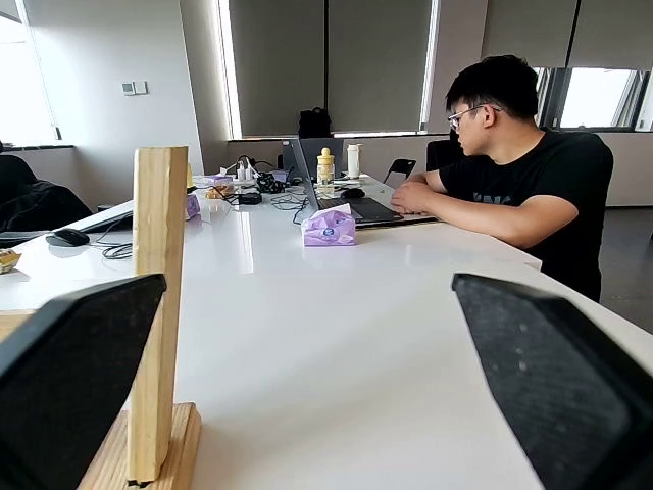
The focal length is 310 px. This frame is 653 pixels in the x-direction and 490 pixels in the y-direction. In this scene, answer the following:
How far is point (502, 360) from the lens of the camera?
71mm

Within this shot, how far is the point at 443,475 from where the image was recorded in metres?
0.22

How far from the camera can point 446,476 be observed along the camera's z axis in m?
0.22

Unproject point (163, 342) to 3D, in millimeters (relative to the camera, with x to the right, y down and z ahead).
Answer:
(-93, 48, 189)

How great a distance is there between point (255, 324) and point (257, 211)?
0.69 m

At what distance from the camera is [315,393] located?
295 millimetres

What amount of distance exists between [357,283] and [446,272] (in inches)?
6.61

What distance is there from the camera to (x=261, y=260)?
62.6 cm

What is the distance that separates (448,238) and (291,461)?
0.63m

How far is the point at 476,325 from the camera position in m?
0.08

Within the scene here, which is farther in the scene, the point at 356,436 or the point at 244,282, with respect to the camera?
the point at 244,282

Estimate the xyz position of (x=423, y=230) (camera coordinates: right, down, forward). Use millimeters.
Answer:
(281, -88, 804)

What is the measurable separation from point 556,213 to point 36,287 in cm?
101.0

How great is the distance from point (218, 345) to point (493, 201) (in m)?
0.82

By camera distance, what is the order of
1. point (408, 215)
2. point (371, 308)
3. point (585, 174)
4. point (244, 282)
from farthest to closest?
point (408, 215) → point (585, 174) → point (244, 282) → point (371, 308)

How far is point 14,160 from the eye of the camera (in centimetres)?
143.0

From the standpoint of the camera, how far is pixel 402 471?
0.23 m

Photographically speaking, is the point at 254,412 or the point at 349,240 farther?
the point at 349,240

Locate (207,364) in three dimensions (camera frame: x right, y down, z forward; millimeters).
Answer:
(-117, 110, 336)

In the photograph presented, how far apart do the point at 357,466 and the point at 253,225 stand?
73.8cm

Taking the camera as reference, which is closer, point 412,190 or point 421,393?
point 421,393

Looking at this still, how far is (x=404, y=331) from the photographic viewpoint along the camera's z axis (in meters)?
0.39

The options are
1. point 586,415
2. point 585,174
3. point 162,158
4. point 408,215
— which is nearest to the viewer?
point 586,415
